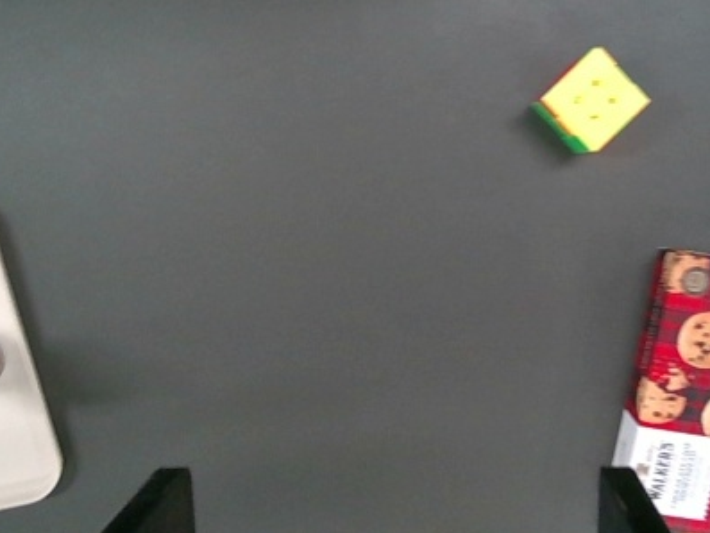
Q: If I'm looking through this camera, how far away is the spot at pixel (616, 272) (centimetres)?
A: It's 56.7cm away.
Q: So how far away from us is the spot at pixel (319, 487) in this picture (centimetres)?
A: Somewhere near 61.8cm.
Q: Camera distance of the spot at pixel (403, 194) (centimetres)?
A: The spot at pixel (403, 194) sits about 57.0cm away.
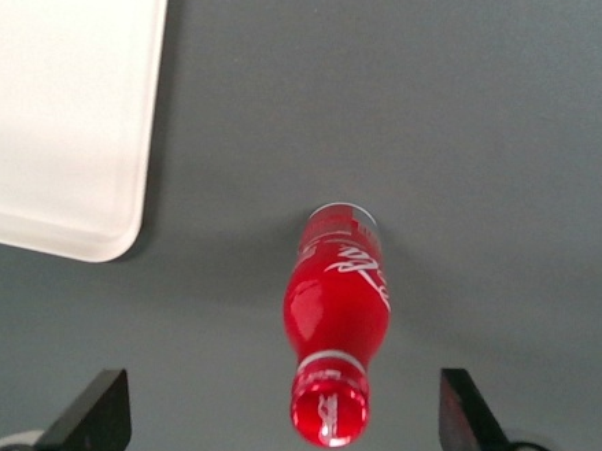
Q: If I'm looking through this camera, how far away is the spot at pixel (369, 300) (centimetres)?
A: It's 24.2cm away.
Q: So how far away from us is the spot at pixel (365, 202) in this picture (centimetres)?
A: Somewhere near 35.5cm.
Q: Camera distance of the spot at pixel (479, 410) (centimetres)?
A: The spot at pixel (479, 410) sits about 11.7cm away.
